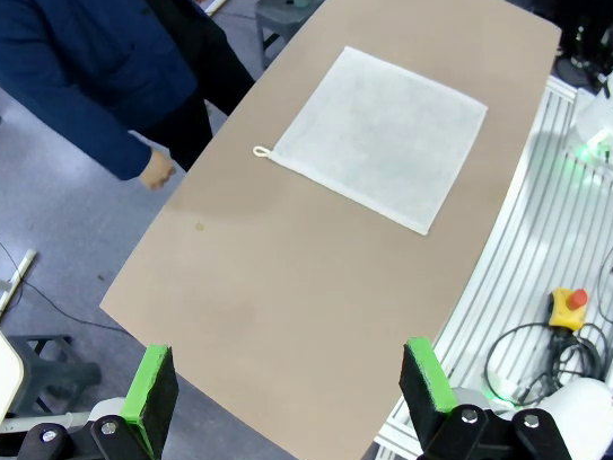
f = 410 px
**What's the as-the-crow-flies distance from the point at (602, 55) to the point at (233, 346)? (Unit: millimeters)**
2335 mm

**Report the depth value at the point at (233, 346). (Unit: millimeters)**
718 mm

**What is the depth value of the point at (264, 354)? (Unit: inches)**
27.9 in

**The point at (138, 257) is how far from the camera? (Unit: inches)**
31.6 in

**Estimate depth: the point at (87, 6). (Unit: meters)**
0.616 m

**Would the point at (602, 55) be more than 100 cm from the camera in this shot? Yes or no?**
yes

